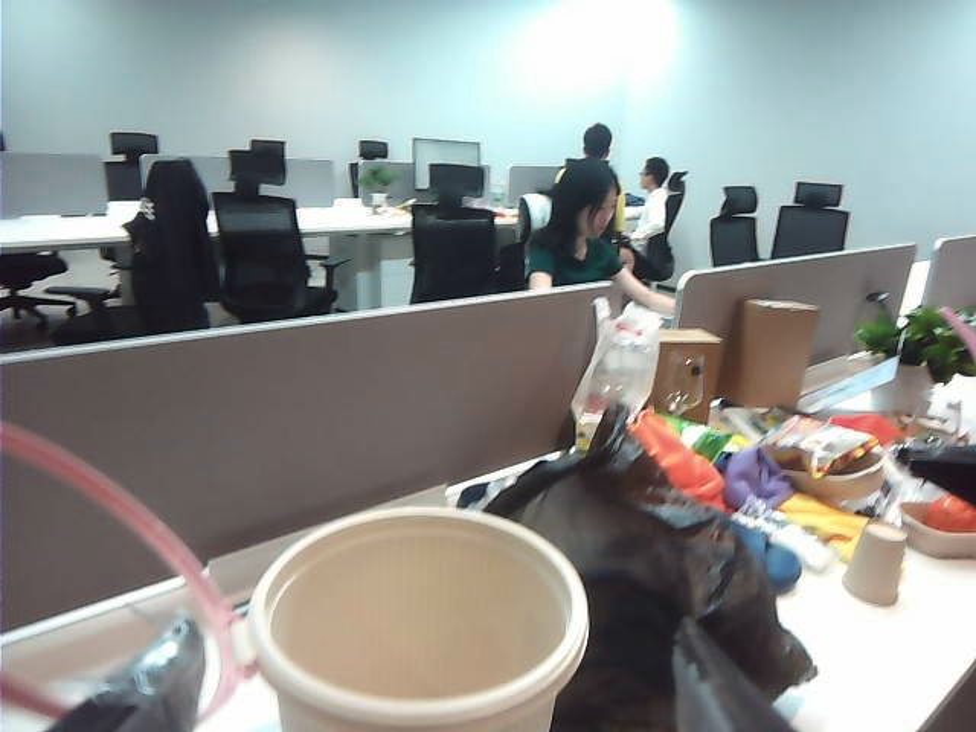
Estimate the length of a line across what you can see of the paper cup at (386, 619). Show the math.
Physical size ≈ 24.2 cm
Endpoints: (249, 619), (587, 619)
Size in the image = 587 − 249 = 338 px
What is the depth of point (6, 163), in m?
3.408
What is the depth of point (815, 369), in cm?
189.9
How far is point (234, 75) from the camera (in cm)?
521.1
